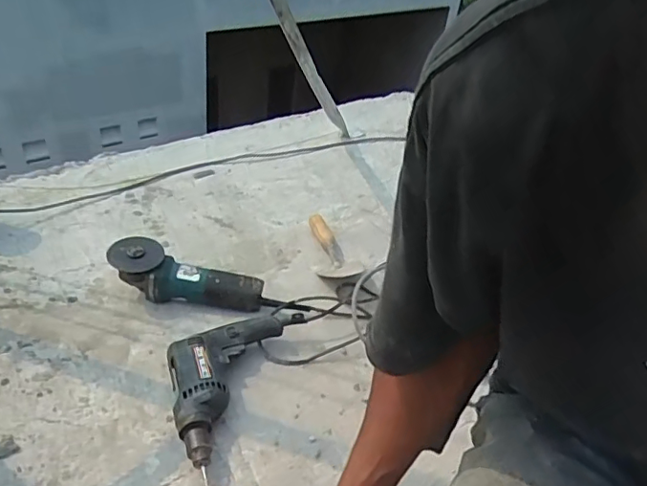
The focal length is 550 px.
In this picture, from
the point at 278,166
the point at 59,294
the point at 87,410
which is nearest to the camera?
the point at 87,410

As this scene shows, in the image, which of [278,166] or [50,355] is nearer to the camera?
[50,355]

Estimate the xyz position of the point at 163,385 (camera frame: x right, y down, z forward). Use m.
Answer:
(-0.249, 0.222, 0.844)

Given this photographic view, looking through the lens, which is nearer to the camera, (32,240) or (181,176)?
(32,240)

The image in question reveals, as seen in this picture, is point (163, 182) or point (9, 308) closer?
point (9, 308)

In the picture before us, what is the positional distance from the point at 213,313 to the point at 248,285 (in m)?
0.08

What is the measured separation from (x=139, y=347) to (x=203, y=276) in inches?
6.58

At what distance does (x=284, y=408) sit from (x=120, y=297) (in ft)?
1.29

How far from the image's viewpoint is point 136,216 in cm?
126.8

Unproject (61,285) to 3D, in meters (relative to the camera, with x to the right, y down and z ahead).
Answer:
(-0.497, 0.081, 1.017)

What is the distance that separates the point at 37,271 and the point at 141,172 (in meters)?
0.56

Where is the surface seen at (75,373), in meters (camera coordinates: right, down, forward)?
(-0.390, 0.205, 0.842)

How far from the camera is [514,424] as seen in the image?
0.47 metres

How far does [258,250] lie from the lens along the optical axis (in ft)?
3.92

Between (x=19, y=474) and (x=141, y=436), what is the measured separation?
0.16 meters

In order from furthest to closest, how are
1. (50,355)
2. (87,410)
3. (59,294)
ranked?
(59,294)
(50,355)
(87,410)

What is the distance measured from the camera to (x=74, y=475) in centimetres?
70.4

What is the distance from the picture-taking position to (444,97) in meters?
0.24

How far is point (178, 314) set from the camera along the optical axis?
97.4 centimetres

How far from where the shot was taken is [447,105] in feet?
0.78

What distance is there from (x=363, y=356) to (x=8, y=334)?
1.971 ft

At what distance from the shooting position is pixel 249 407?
817 millimetres

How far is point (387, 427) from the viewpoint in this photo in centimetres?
45.1
